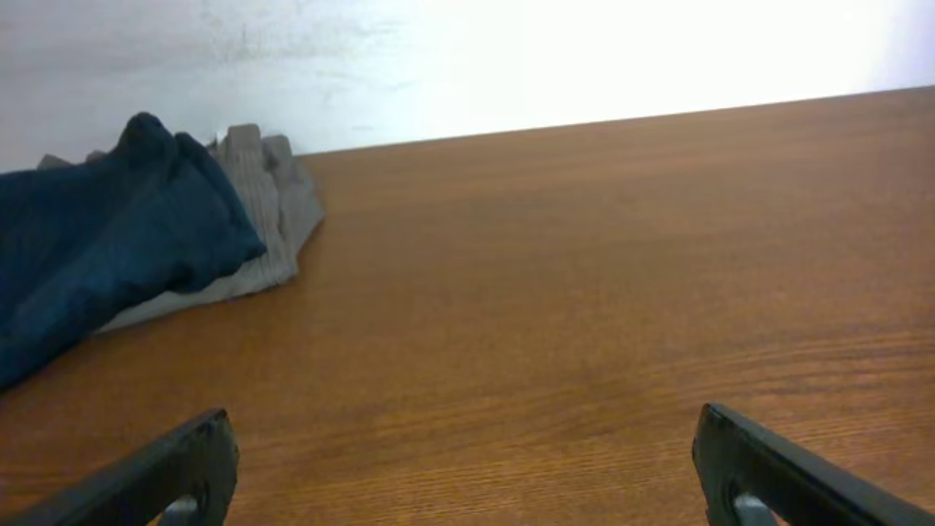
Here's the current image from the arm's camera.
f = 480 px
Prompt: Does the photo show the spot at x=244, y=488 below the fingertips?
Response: yes

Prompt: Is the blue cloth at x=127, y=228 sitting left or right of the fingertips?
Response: left

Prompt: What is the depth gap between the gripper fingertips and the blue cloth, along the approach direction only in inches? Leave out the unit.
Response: 9.5

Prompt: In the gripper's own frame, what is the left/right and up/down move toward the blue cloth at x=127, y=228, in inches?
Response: left by 9.6 and down by 2.1

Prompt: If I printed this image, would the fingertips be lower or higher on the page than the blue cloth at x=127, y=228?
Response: lower

